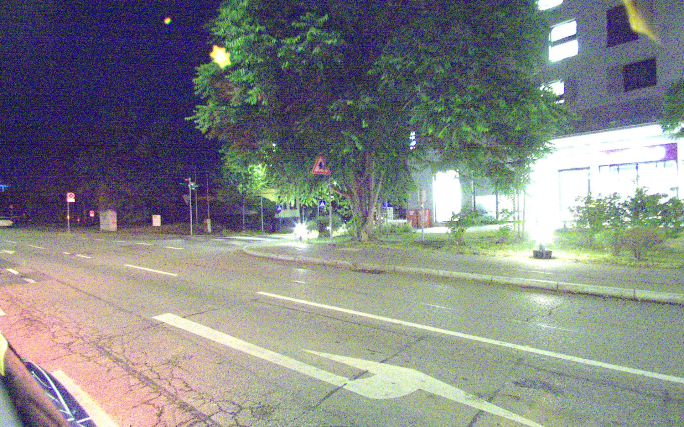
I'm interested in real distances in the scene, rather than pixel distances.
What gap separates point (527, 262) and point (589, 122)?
44.7ft

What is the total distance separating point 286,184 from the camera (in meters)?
17.0

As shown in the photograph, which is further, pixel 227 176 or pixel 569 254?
pixel 227 176

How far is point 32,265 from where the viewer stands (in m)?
10.6

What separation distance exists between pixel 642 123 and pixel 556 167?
7.05m

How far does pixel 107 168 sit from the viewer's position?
1136 inches

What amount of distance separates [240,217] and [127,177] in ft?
39.7

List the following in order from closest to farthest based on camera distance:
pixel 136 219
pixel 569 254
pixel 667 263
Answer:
1. pixel 667 263
2. pixel 569 254
3. pixel 136 219

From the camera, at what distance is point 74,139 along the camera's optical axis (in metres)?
38.1

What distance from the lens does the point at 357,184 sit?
13.3 m

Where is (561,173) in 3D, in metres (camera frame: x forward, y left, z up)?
(18.71, -11.82, 1.97)

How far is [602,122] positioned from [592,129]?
42 centimetres

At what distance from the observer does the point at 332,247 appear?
39.4ft

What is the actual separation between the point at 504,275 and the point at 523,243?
501 centimetres

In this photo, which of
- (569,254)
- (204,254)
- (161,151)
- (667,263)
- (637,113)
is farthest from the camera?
(161,151)

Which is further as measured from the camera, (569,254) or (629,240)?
(569,254)

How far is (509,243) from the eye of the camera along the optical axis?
11289mm

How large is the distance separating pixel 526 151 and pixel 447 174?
2.58m

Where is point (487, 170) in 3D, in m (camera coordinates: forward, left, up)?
(10.62, -4.52, 1.22)

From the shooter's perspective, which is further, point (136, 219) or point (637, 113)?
point (136, 219)

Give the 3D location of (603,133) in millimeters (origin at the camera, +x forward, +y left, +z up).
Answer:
(15409, -11563, 3299)

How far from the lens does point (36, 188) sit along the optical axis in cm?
3745

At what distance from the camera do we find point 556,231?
572 inches
